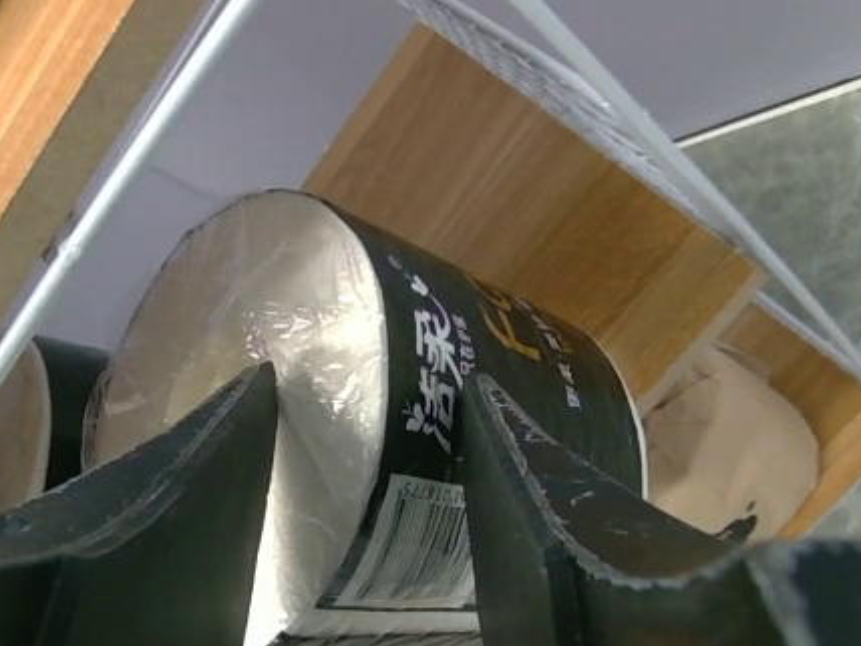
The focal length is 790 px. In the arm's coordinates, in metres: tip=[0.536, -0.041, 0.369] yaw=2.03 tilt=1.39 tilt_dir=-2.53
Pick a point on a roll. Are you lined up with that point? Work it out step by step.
Roll: pixel (373, 329)
Where the gripper would land, going straight down: (368, 388)
Offset right in the image: about 0.013 m
Offset up in the image: about 0.004 m
Image right, in the arm's axes = (cos(yaw), sin(yaw)) = (cos(2.03), sin(2.03)) = (-0.443, 0.896)
Image up, in the arm's axes = (-sin(yaw), cos(yaw)) = (-0.896, -0.443)
Move = offset right * image right + offset up * image up = 0.013 * (-0.443, 0.896) + 0.004 * (-0.896, -0.443) = (-0.009, 0.010) m
New position = tip + move = (0.536, -0.041) + (-0.009, 0.010) = (0.527, -0.031) m
Length of the move = sqrt((-0.009)^2 + 0.010^2) = 0.013 m
Lined up (within 0.02 m)? 0.013 < 0.02, so yes
